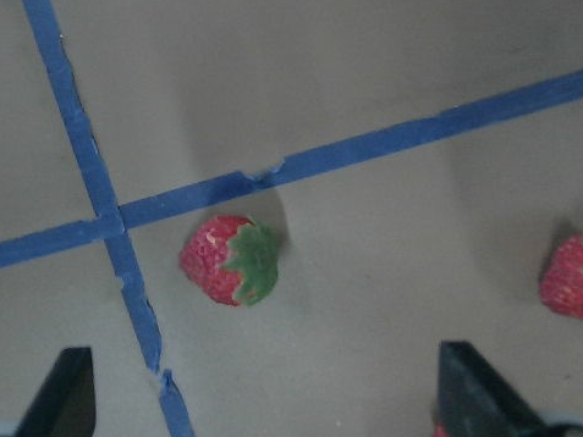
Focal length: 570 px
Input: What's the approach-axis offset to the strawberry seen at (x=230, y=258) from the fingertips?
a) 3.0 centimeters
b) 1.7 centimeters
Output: a
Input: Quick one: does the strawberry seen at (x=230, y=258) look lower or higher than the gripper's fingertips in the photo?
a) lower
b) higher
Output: b
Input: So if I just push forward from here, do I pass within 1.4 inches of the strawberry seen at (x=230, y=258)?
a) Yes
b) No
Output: a
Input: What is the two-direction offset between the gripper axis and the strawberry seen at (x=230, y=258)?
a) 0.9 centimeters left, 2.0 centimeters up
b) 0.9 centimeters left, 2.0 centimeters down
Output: a
